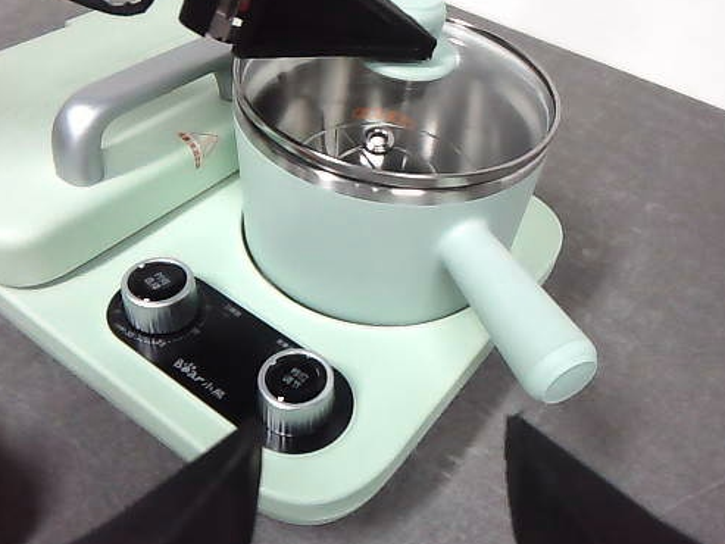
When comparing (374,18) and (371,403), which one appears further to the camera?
(371,403)

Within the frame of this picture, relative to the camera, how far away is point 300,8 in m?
0.280

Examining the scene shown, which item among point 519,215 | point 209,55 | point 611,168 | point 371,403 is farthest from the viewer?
point 611,168

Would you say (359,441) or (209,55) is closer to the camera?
(359,441)

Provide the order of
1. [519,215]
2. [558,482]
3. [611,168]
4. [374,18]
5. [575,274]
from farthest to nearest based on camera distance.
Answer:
[611,168] > [575,274] > [519,215] > [374,18] > [558,482]

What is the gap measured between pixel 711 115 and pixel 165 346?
0.554 meters

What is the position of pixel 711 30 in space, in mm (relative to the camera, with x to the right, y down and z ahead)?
(322, -224, 610)

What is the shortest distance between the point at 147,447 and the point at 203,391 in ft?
0.214

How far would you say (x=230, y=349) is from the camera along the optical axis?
1.031ft

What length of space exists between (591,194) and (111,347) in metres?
0.375

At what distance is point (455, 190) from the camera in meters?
0.279

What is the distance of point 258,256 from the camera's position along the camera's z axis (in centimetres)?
34.9

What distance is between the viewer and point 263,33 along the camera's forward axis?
288 mm

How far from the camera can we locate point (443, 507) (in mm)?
327

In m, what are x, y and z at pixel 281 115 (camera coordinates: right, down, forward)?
(-0.043, -0.083, 0.352)

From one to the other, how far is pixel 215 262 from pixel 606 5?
0.509 metres

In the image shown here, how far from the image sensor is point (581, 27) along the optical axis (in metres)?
0.682

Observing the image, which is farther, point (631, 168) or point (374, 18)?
point (631, 168)

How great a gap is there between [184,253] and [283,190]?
0.298 ft

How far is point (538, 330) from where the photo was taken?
0.830 feet

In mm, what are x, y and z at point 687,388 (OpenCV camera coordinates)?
(193, 70, 390)

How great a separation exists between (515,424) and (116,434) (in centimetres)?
27.9

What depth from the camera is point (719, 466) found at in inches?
13.95
